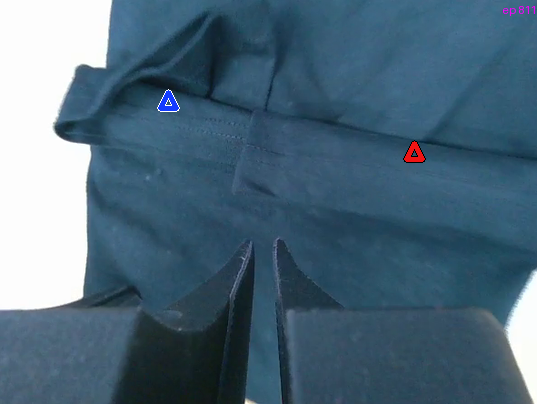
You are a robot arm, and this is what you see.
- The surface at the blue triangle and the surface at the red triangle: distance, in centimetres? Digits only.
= 11.4
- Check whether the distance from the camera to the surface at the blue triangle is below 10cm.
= No.
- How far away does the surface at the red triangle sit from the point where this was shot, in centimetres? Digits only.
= 15.5
